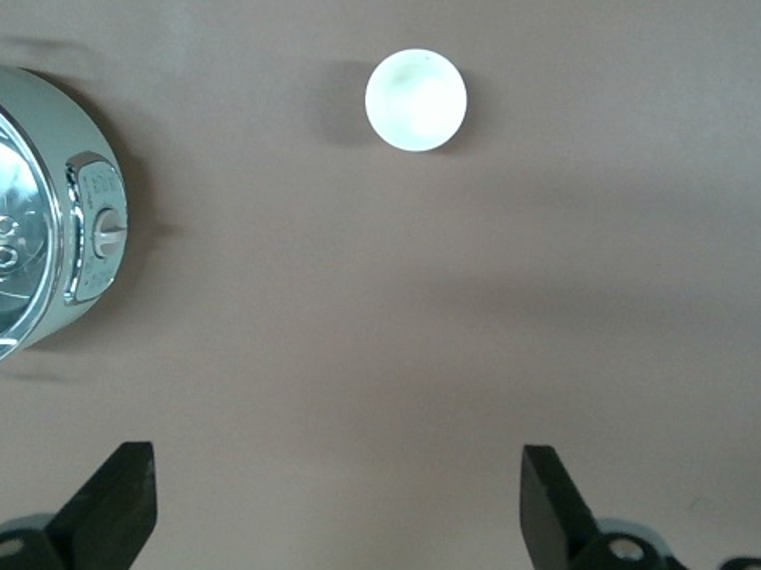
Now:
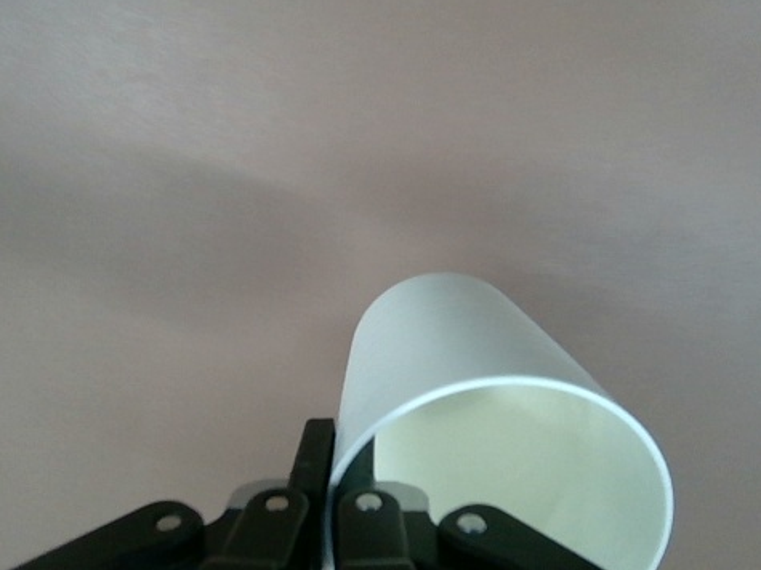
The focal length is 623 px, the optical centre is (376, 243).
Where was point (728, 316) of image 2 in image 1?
[698, 31]
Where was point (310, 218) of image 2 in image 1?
[438, 31]
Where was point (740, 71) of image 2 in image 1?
out of view
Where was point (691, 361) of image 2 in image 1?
[682, 65]
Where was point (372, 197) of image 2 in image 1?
[470, 11]
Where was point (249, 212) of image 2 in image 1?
[404, 36]
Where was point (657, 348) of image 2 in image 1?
[659, 61]
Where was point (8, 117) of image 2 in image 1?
[268, 15]
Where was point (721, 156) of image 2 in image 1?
out of view
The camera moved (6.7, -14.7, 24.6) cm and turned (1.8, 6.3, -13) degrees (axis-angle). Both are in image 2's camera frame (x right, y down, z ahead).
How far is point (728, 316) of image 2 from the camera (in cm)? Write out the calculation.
In image 1: (698, 31)
Lens distortion: small
Corrected for the turn = (698, 31) rotated by (-1.8, -6.3, 13) degrees = (648, 128)
Shift in y = 128 - 316 = -188 px
Pixels from centre = 128 - 243 = -115 px
Depth = (focal length · move down - pixels from centre · move ahead) / shift = (623 · (-14.7) - (-115) · 24.6) / (-188) = (-9158.1 - (-2829)) / (-188) = -6329.1 / (-188) = 33.7 cm
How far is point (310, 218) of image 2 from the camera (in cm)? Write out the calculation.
In image 1: (438, 31)
Lens distortion: small
Corrected for the turn = (438, 31) rotated by (-1.8, -6.3, 13) degrees = (413, 66)
Shift in y = 66 - 218 = -152 px
Pixels from centre = 66 - 243 = -177 px
Depth = (focal length · move down - pixels from centre · move ahead) / shift = (623 · (-14.7) - (-177) · 24.6) / (-152) = (-9158.1 - (-4354.2)) / (-152) = -4803.9 / (-152) = 31.6 cm
